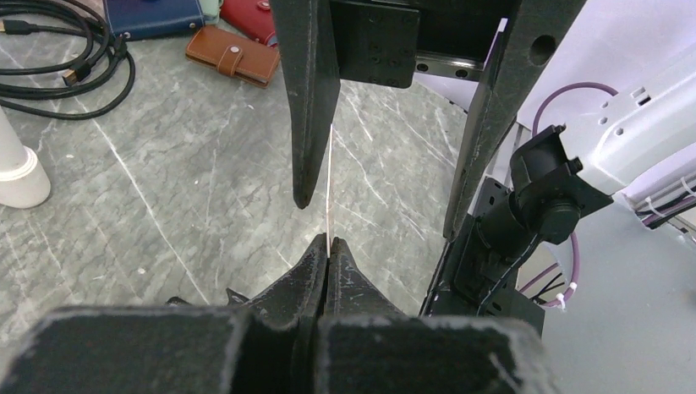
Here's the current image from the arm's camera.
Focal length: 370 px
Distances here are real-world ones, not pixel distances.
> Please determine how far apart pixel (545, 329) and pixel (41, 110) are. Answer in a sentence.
The estimated distance from pixel (41, 110) to pixel (545, 329) is 0.55 m.
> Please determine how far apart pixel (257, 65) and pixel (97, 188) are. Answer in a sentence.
The estimated distance from pixel (97, 188) to pixel (257, 65) is 0.23 m.
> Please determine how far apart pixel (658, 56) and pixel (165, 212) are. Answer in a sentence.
The estimated distance from pixel (165, 212) to pixel (658, 56) is 0.64 m.
